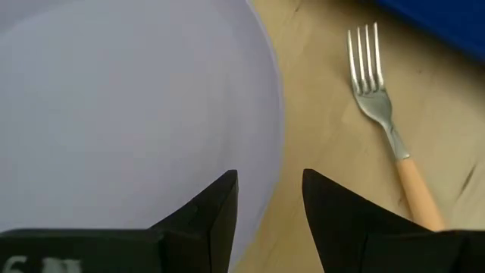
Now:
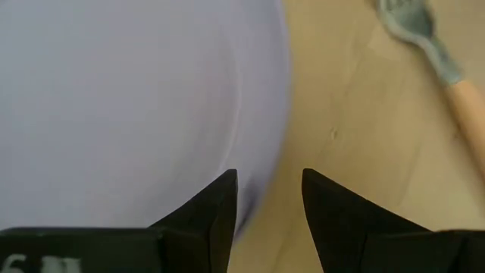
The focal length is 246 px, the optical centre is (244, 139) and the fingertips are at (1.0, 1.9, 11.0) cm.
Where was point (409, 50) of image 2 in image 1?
[374, 127]
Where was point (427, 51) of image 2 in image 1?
[387, 131]
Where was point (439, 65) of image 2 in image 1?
[395, 143]
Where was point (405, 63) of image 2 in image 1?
[369, 137]
